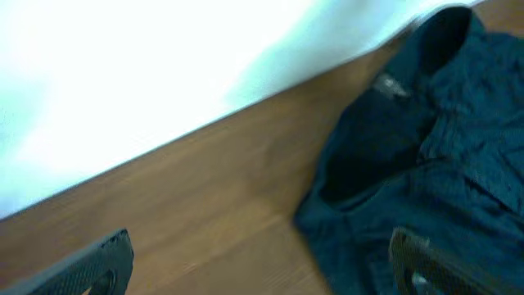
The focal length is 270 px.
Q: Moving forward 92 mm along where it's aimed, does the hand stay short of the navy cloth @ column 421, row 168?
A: Yes
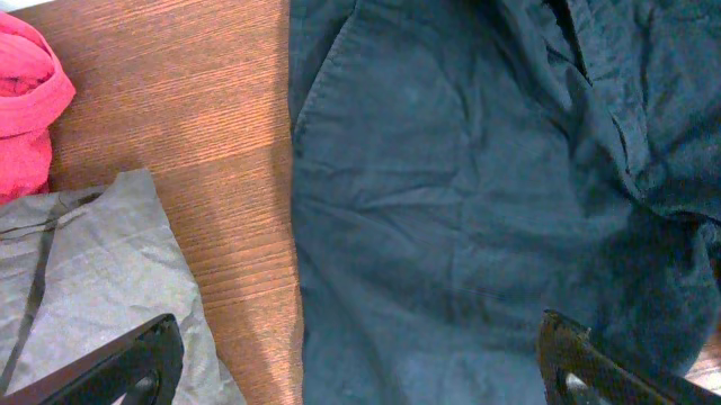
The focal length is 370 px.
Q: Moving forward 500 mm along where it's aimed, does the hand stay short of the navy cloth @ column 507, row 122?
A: No
